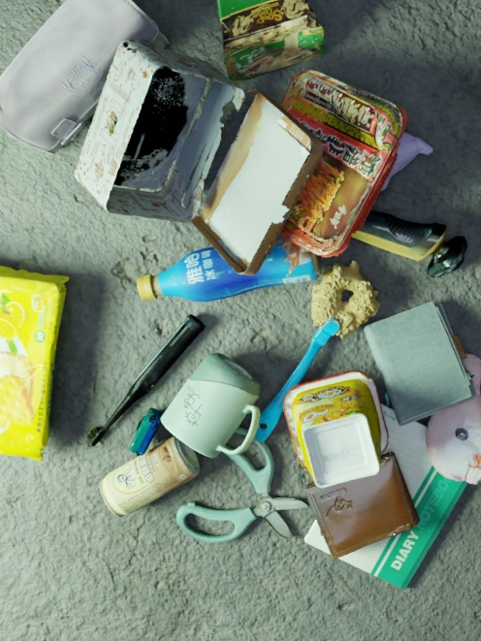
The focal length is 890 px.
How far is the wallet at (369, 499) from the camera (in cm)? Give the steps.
Edges: (317, 523), (408, 488)
True size ≈ 12.1 cm
Apparent size = √((408 − 317)² + (523 − 488)²) = 97 px
Distance from the camera = focal length × true size ÷ apparent size = 890 × 12.1 ÷ 97 = 111.0 cm
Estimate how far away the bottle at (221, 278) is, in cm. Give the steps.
Edges: (137, 290), (312, 255)
True size ≈ 21.4 cm
Apparent size = √((312 − 137)² + (290 − 255)²) = 178 px
Distance from the camera = focal length × true size ÷ apparent size = 890 × 21.4 ÷ 178 = 107.0 cm
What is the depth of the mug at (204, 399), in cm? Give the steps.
Edges: (246, 371), (191, 449)
True size ≈ 11.7 cm
Apparent size = √((246 − 191)² + (449 − 371)²) = 95 px
Distance from the camera = focal length × true size ÷ apparent size = 890 × 11.7 ÷ 95 = 109.6 cm
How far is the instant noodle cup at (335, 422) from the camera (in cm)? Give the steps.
Edges: (324, 377), (350, 480)
True size ≈ 12.5 cm
Apparent size = √((350 − 324)² + (480 − 377)²) = 106 px
Distance from the camera = focal length × true size ÷ apparent size = 890 × 12.5 ÷ 106 = 105.0 cm
